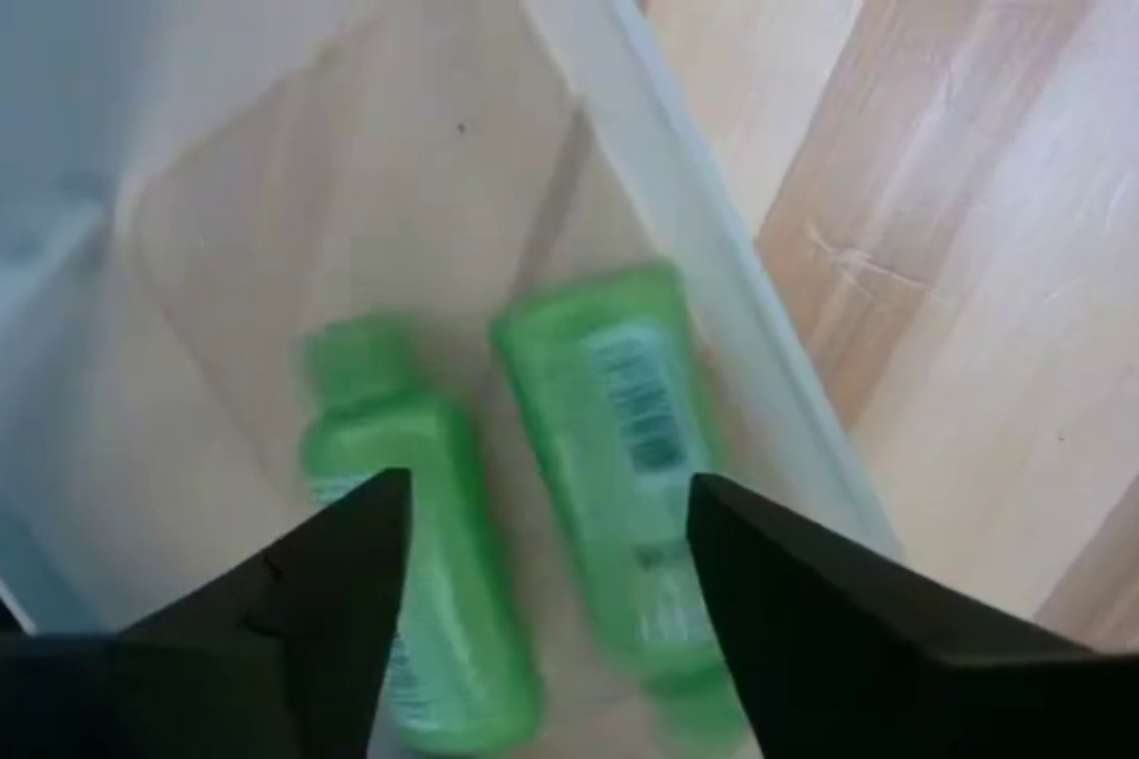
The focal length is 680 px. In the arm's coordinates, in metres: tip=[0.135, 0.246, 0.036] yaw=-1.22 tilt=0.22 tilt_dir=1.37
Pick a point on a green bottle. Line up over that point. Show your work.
Green bottle: at (595, 338)
Spot straight below the gripper: (565, 440)
Gap right in the image ≈ 0.004 m
Gap up in the image ≈ 0.021 m
Image right, in the arm's axes = (cos(yaw), sin(yaw)) = (cos(-1.22), sin(-1.22)) = (0.344, -0.939)
Image up, in the arm's axes = (-sin(yaw), cos(yaw)) = (0.939, 0.344)
Move = gap right × image right + gap up × image up = 0.004 × (0.344, -0.939) + 0.021 × (0.939, 0.344) = (0.021, 0.003) m
Goal = tip + move = (0.135, 0.246) + (0.021, 0.003) = (0.156, 0.249) m
Length of the move = √(0.021² + 0.003²) = 0.021 m
Lined up before moving (within 0.02 m)? 0.021 ≥ 0.02, so no
